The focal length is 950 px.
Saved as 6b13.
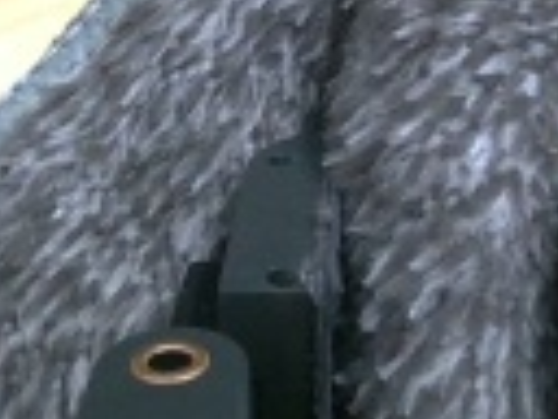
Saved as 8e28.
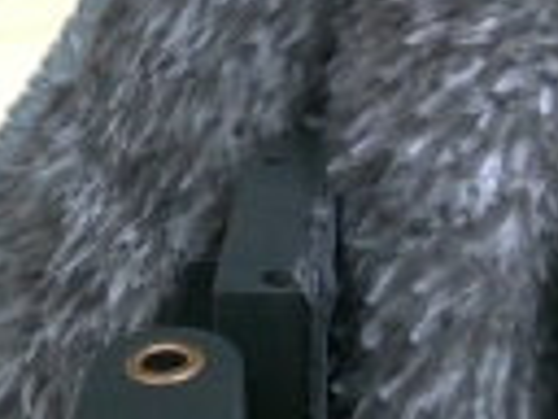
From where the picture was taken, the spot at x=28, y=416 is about 99mm away.
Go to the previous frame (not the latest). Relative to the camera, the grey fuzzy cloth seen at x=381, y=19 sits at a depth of 101mm.
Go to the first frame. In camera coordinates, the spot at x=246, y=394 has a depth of 70mm.
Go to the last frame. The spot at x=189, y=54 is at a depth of 99mm.
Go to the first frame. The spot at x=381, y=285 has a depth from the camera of 87mm.
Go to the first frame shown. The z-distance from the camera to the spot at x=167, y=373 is 74mm.
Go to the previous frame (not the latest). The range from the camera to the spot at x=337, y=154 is 96mm.
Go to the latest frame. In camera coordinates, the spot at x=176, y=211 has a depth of 99mm.
